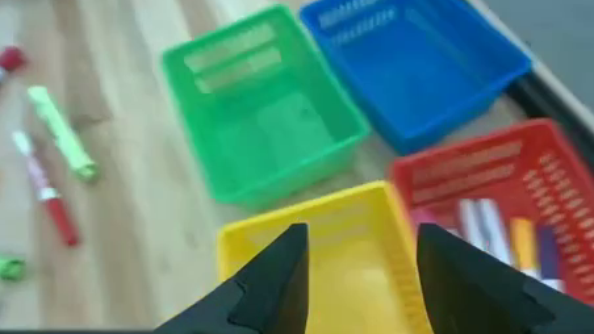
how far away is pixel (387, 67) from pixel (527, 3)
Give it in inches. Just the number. 57.7
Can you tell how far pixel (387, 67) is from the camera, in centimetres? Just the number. 37.6
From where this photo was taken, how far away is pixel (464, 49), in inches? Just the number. 13.6
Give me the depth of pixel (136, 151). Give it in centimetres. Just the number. 37.7
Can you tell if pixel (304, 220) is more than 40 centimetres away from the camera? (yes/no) no
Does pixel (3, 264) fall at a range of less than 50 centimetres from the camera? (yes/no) yes
